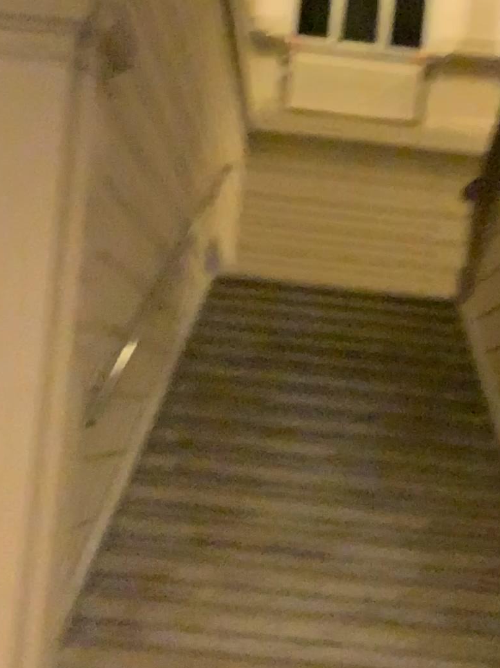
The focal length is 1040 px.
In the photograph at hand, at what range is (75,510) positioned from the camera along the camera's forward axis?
494cm

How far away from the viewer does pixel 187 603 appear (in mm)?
4876

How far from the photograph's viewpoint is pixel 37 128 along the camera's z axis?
394 centimetres

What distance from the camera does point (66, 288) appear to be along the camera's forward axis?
4.05 metres

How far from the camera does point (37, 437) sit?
12.8 feet
